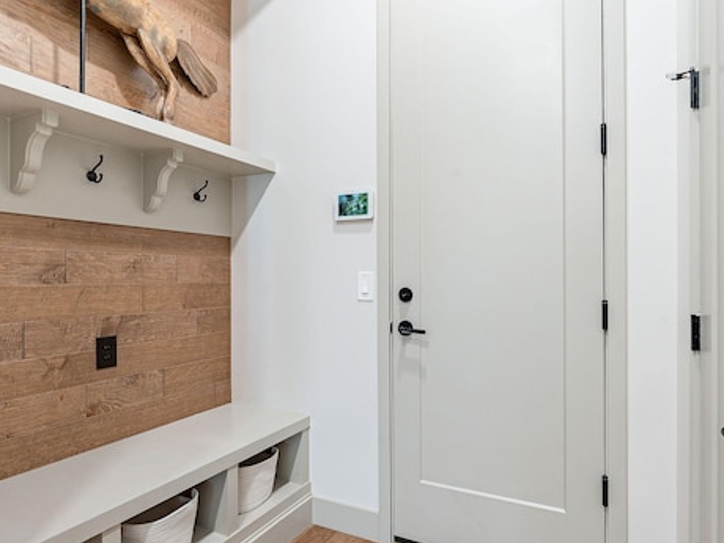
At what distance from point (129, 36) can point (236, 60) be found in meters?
0.63

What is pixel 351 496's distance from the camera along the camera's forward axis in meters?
2.01

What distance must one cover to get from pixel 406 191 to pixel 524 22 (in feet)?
2.57

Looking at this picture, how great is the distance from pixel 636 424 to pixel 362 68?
71.4 inches

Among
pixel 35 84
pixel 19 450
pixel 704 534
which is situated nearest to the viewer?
pixel 704 534

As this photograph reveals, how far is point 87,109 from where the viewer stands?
1.45 meters

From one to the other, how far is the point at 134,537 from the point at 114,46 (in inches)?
72.7

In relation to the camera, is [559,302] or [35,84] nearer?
[35,84]

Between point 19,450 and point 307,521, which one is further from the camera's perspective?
point 307,521

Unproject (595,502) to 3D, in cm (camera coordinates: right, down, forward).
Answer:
(84, 83, 152)

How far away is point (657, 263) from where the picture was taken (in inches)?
56.5

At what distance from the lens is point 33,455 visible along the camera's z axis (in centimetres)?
160

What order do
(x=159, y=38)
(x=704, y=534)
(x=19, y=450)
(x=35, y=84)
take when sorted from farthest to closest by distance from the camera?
1. (x=159, y=38)
2. (x=19, y=450)
3. (x=35, y=84)
4. (x=704, y=534)

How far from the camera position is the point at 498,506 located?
170 cm

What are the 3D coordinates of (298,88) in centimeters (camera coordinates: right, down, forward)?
(-30, -89, 218)

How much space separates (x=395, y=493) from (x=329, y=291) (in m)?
0.94

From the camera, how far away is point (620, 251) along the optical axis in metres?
1.49

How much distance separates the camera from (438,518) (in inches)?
71.3

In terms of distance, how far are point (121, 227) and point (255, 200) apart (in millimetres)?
627

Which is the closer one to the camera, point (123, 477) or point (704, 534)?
point (704, 534)

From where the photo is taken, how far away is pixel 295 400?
2.17 meters

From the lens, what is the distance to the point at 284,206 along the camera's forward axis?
7.26ft

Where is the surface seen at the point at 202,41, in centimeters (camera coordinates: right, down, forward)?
(-79, -115, 227)
